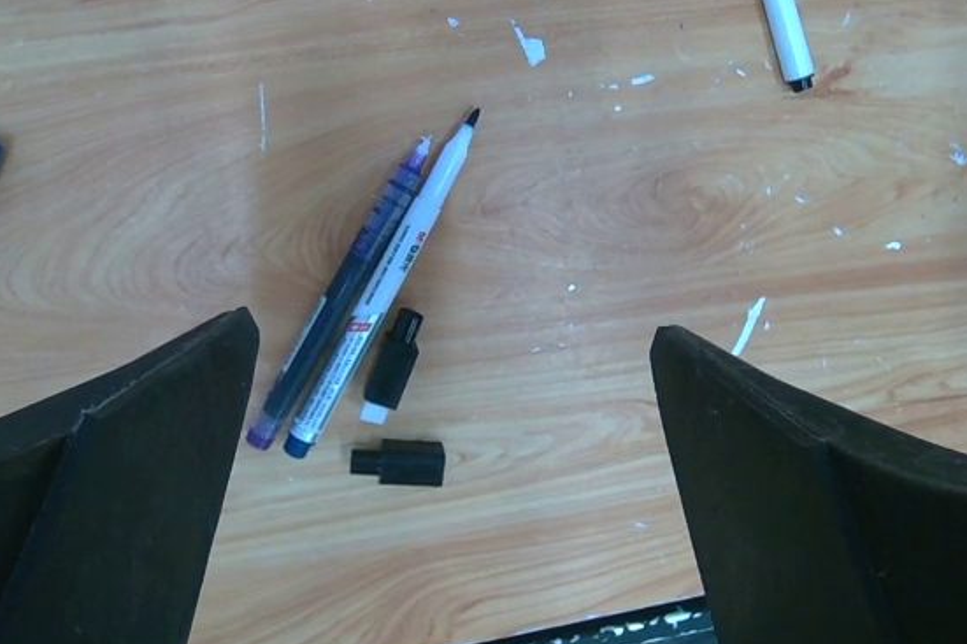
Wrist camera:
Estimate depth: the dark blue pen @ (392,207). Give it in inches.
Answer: 9 in from the camera.
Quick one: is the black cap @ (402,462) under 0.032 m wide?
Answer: Yes
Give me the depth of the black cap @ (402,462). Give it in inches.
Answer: 9 in.
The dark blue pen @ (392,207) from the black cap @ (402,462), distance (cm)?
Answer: roughly 9 cm
